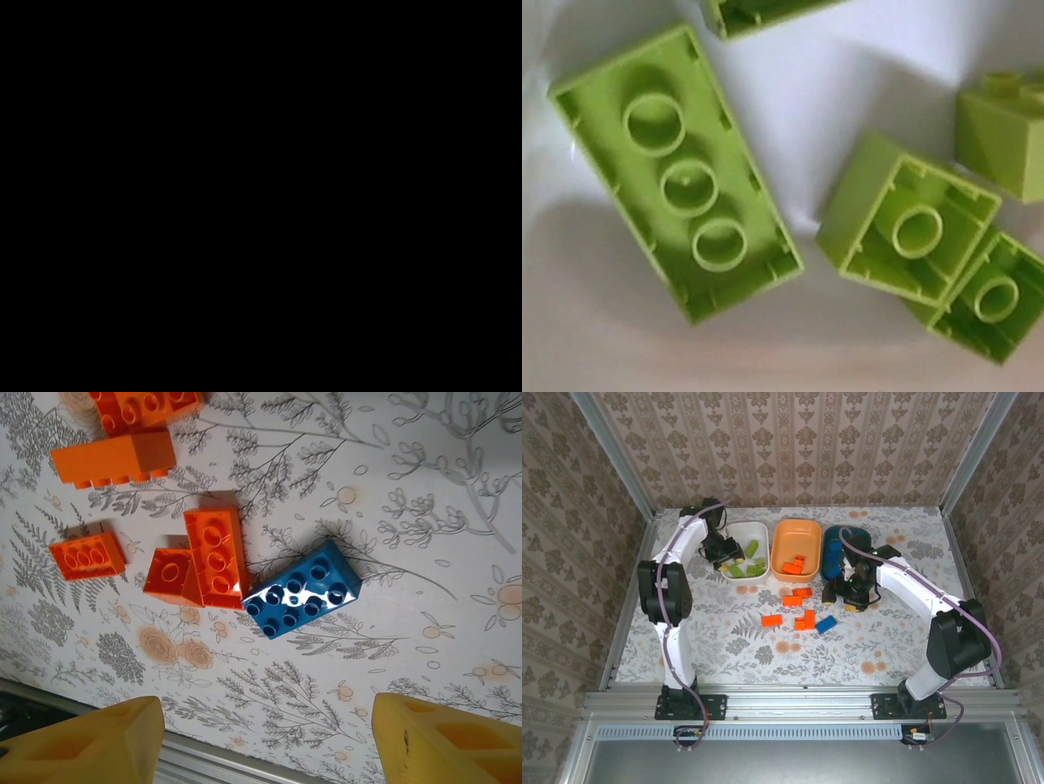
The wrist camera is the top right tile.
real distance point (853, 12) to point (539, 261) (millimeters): 94
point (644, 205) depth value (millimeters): 144
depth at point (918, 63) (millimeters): 161
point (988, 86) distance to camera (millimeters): 160
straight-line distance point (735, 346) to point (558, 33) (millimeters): 90
